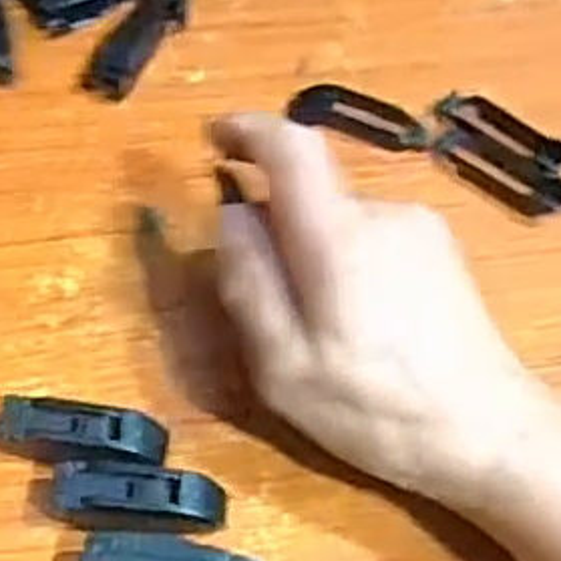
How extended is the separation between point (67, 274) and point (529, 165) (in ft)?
0.617

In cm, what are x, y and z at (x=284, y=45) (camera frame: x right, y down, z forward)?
(0.2, -10.2, 48.9)

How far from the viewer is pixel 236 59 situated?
18.96 inches

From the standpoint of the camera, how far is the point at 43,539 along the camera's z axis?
35.3 cm

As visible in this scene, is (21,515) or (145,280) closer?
(21,515)

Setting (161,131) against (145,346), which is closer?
(145,346)

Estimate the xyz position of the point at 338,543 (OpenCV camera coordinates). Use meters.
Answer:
(0.019, 0.085, 0.363)

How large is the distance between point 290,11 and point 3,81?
134 mm

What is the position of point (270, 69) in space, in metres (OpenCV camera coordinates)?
(-0.004, -0.090, 0.480)

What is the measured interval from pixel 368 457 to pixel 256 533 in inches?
1.95

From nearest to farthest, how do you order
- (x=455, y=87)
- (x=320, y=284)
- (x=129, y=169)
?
(x=320, y=284) < (x=129, y=169) < (x=455, y=87)

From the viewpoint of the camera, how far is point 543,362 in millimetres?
408

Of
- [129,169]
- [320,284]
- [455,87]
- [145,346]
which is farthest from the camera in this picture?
[455,87]

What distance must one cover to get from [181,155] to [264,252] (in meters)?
0.106

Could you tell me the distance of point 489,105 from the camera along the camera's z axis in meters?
0.475

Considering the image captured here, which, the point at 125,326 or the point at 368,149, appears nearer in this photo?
the point at 125,326

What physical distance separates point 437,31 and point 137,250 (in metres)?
0.183

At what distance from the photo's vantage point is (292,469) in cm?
37.4

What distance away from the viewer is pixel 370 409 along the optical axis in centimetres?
33.2

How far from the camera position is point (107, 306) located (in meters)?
0.405

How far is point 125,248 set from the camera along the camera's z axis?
42.0cm

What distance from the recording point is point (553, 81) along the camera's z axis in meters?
0.510

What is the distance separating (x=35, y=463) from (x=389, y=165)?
0.607 feet
